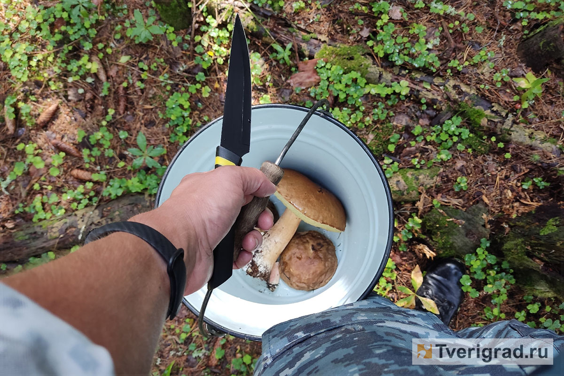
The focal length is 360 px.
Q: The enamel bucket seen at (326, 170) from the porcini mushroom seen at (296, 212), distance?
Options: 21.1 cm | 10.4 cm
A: 10.4 cm
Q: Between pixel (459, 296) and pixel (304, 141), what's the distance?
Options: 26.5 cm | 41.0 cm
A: 41.0 cm
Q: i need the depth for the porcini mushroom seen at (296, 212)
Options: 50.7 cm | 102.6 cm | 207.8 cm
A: 50.7 cm
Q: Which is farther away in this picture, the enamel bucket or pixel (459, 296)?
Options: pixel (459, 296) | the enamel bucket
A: pixel (459, 296)
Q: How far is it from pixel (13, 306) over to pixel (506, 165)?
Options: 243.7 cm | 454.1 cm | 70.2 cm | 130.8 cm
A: 70.2 cm
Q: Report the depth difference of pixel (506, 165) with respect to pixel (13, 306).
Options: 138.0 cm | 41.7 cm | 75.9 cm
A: 41.7 cm
